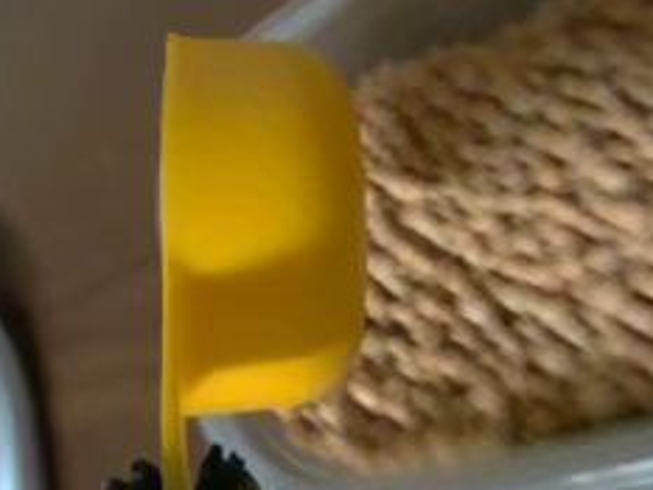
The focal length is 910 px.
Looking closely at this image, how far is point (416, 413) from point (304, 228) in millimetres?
103

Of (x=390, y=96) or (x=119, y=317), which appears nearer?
(x=390, y=96)

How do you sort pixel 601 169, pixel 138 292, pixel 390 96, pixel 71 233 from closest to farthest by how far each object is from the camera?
pixel 601 169 → pixel 390 96 → pixel 138 292 → pixel 71 233

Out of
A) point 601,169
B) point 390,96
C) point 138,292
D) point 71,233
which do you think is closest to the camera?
point 601,169

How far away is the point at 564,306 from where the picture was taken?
197 millimetres

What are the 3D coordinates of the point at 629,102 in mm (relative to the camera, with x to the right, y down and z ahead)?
(60, -29, 196)

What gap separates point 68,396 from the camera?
1.179 feet

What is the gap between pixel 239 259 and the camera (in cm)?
11.1

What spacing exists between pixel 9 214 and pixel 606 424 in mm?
293

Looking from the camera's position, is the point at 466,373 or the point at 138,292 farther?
the point at 138,292

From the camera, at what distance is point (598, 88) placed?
20.0 centimetres

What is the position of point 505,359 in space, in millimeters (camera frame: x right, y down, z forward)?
(37, 24, 203)

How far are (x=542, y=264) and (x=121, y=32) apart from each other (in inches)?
8.84

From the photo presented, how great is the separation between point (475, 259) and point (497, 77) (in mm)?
41

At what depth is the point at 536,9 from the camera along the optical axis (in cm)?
21.1

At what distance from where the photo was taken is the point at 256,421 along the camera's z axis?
219mm

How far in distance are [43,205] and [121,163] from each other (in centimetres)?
5.2

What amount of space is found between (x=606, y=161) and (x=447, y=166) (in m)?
0.037

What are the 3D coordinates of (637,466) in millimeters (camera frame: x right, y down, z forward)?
(51, 37, 166)

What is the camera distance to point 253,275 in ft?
0.366

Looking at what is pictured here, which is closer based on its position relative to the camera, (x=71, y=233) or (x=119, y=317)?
(x=119, y=317)

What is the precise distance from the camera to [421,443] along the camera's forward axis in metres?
0.203

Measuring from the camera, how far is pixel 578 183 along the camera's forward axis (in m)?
0.199
